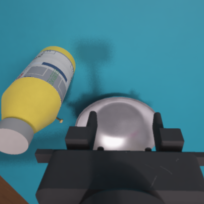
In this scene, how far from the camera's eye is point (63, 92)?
229mm

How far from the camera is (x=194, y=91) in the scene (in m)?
0.304

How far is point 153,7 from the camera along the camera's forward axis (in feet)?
0.791

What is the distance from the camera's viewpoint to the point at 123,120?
0.345 metres

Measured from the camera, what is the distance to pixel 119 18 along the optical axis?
0.252 metres

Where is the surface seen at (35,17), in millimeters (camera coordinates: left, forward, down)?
(83, 262, -107)

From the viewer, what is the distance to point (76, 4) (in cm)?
24.8

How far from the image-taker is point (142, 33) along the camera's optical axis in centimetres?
26.0

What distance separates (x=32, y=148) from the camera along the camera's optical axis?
1.329 ft

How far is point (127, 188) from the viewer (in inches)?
3.85

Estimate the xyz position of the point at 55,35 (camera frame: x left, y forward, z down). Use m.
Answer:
(0.061, 0.272, -0.090)
